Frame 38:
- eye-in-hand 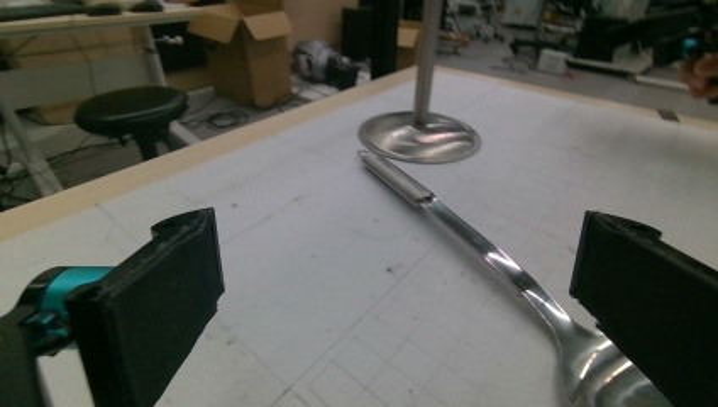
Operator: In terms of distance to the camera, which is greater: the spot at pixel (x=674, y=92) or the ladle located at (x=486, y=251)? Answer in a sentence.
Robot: I'd go with the spot at pixel (x=674, y=92).
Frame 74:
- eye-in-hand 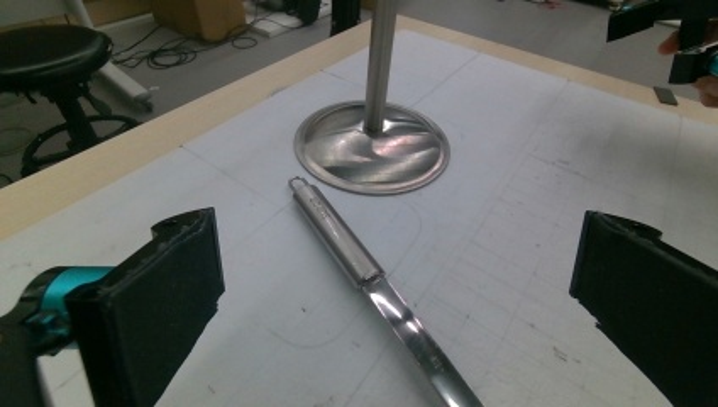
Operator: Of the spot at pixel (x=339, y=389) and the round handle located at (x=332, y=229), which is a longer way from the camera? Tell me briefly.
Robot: the round handle located at (x=332, y=229)
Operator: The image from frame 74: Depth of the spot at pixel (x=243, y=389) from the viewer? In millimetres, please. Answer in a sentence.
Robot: I'd say 196 mm.
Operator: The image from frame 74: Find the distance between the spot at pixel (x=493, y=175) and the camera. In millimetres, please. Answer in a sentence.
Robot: The depth is 333 mm.
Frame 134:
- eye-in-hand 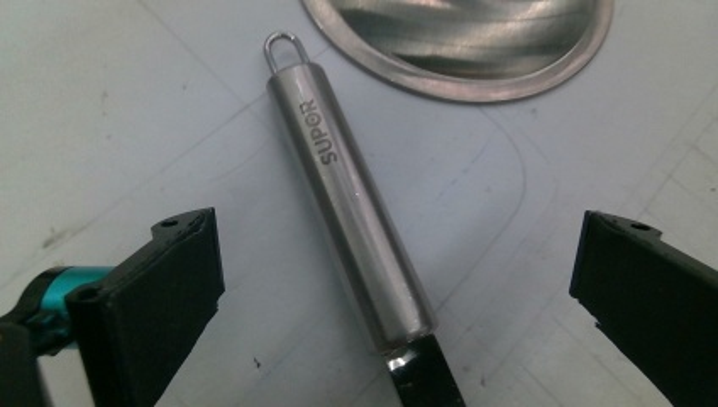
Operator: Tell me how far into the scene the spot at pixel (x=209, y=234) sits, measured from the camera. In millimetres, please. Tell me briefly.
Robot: Maybe 83 mm.
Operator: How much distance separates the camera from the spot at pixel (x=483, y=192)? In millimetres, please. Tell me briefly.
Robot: Somewhere near 136 mm.
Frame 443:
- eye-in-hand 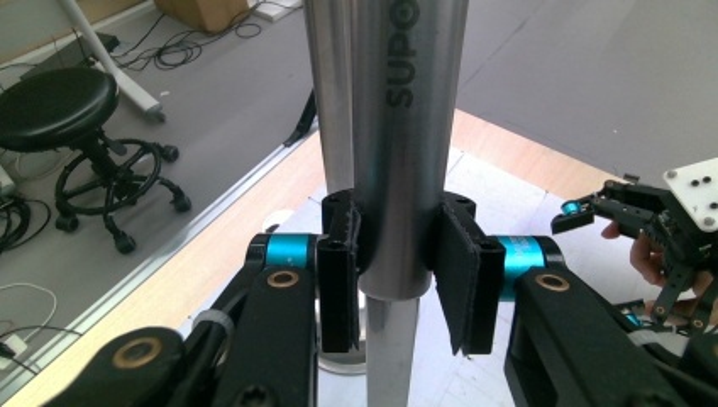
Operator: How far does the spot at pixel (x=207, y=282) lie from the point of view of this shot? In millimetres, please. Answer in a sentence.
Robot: I'd say 444 mm.
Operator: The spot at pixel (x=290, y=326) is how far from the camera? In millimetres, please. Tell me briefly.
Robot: Around 58 mm.
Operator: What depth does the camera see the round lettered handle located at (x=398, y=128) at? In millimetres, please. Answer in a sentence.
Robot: I'd say 84 mm.
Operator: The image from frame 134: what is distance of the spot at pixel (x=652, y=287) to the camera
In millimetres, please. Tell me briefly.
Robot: Looks like 71 mm.
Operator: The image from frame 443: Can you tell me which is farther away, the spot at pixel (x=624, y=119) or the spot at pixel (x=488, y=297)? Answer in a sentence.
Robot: The spot at pixel (x=624, y=119) is the more distant one.
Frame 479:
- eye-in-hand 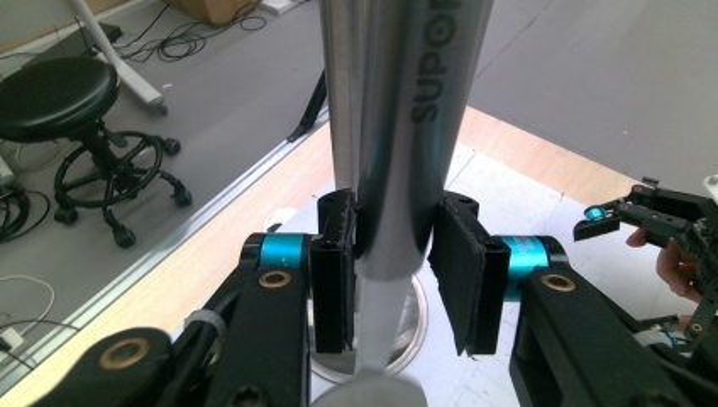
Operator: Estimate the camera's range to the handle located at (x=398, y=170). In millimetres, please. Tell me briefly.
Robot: Approximately 87 mm.
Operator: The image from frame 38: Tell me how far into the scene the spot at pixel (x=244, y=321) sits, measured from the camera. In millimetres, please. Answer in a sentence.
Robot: The spot at pixel (x=244, y=321) sits about 226 mm away.
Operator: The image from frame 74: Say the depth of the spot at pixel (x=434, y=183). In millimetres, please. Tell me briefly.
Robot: Maybe 321 mm.
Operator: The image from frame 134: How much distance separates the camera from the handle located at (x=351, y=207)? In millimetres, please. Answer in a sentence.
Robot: The handle located at (x=351, y=207) sits about 115 mm away.
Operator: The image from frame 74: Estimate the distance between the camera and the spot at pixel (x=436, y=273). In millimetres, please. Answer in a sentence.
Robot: I'd estimate 255 mm.
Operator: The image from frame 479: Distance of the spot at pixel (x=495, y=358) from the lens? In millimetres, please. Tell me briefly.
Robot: 358 mm, roughly.
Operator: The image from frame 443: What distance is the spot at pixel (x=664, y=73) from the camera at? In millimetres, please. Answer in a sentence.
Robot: The depth is 1660 mm.
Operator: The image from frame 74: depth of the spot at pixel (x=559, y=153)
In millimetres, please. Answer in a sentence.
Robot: It's roughly 363 mm from the lens.
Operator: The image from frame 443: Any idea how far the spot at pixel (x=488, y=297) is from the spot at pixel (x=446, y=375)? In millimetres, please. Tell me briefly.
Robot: Estimated: 334 mm.
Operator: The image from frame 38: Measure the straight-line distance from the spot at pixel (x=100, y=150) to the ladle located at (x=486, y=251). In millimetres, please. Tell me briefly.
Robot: About 2044 mm, straight-line.
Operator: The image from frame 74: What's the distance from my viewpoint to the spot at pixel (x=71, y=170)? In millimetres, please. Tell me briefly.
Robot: Maybe 333 mm.
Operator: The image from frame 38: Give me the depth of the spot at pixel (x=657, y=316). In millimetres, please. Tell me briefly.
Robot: About 69 mm from the camera.
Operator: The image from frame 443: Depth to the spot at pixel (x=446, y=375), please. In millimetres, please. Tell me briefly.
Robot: Roughly 364 mm.
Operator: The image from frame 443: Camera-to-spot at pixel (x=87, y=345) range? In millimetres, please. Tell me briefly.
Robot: Roughly 405 mm.
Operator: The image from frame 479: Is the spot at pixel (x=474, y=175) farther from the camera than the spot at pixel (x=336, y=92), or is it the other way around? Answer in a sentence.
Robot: It's the spot at pixel (x=474, y=175).
